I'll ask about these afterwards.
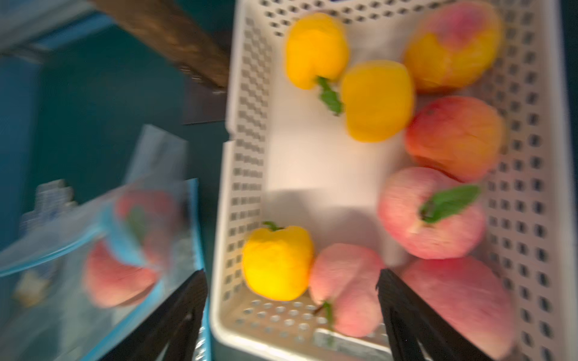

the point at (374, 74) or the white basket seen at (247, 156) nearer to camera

the point at (374, 74)

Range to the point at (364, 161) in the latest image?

0.242 m

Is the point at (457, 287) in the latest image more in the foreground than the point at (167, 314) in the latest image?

nope

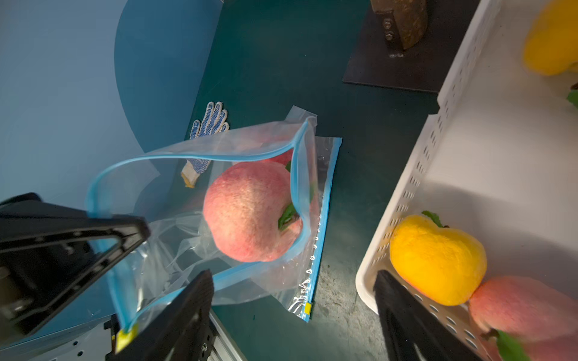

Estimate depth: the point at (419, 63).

0.265 m

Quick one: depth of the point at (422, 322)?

0.068 m

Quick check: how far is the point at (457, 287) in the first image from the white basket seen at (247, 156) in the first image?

0.219 m

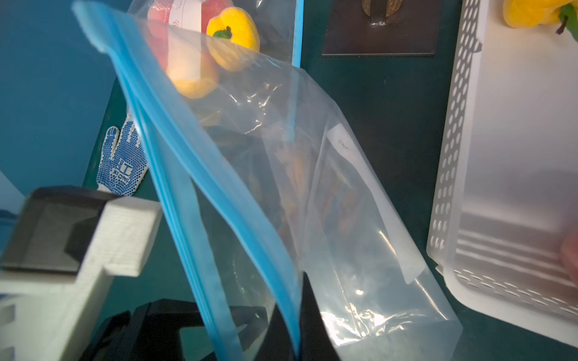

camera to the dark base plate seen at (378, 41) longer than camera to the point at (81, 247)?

yep

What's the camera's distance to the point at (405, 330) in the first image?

0.080 m

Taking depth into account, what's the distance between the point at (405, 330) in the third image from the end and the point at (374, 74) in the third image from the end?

0.184 m

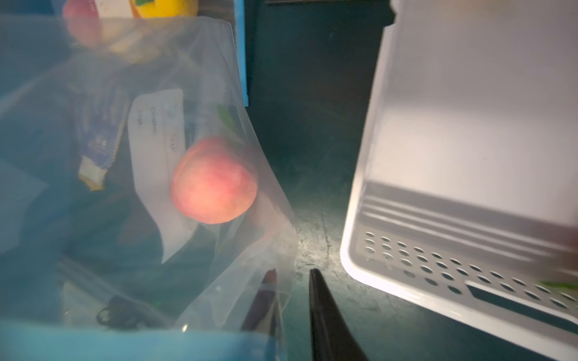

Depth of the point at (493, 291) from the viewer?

0.141 m

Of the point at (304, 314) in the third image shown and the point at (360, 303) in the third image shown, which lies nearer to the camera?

the point at (304, 314) in the third image shown

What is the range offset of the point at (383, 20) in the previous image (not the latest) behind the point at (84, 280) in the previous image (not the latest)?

0.197 m

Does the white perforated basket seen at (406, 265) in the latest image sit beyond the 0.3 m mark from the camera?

nope

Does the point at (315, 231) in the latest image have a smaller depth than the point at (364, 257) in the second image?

nope

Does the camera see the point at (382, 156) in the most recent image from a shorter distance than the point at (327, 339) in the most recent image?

nope

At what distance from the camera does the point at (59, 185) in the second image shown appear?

0.495 m

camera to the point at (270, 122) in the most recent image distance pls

0.263 m

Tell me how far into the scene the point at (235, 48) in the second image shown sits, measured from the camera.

0.534 m

